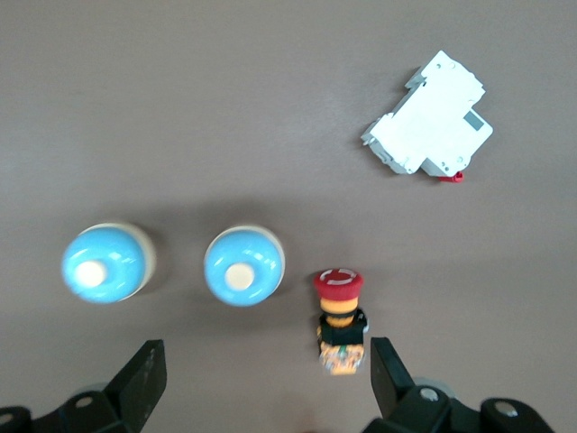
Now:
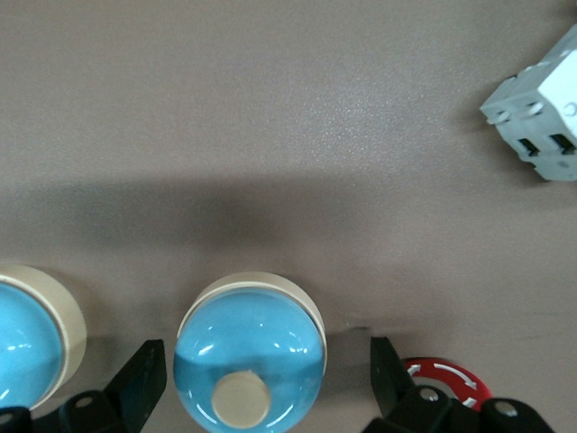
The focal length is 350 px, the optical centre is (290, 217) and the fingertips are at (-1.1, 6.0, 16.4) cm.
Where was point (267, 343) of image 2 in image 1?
[252, 254]
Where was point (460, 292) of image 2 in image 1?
[353, 230]
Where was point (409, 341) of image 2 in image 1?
[327, 258]
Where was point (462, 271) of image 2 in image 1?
[354, 220]
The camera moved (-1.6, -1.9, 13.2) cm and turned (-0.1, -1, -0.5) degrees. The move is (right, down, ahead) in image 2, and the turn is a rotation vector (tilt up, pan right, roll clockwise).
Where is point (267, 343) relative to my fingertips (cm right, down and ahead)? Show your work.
In image 1: (252, 254)
Lens distortion: small
With the camera's turn undone = (252, 254) rotated by (0.1, 1, 0.5) degrees = (258, 253)
Shift in y = 253 - 343 = -90 px
Pixels from centre = 253 - 217 = 36 px
Depth = (focal length · move down - pixels from centre · move ahead) / shift = (350 · (-1.9) - 36 · 13.2) / (-90) = (-665 - 475.2) / (-90) = -1140.2 / (-90) = 12.7 cm
Right of the camera = (x - centre x) · depth / focal length = (267 - 290) · 12.7 / 350 = -0.8 cm
Down from the camera = (y - centre y) · depth / focal length = (343 - 217) · 12.7 / 350 = 4.6 cm
Offset = (right, down, depth) - fingertips = (-0.8, 4.6, 12.7) - (-1.1, 6.0, 16.4) = (0.3, -1.4, -3.7) cm
Is that point where the fingertips would close? maybe
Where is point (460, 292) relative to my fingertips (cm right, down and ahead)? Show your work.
In image 1: (353, 230)
Lens distortion: small
With the camera's turn undone = (353, 230) rotated by (0.1, 1, 0.5) degrees = (359, 230)
Shift in x = 359 - 460 = -101 px
Pixels from centre = 359 - 290 = 69 px
Depth = (focal length · move right - pixels from centre · move ahead) / shift = (350 · (-1.6) - 69 · 13.2) / (-101) = (-560 - 910.8) / (-101) = -1470.8 / (-101) = 14.6 cm
Right of the camera = (x - centre x) · depth / focal length = (460 - 290) · 14.6 / 350 = 7.1 cm
Down from the camera = (y - centre y) · depth / focal length = (292 - 217) · 14.6 / 350 = 3.1 cm
Offset = (right, down, depth) - fingertips = (7.1, 3.1, 14.6) - (-1.1, 6.0, 16.4) = (8.2, -2.9, -1.8) cm
Is that point where the fingertips would close? no
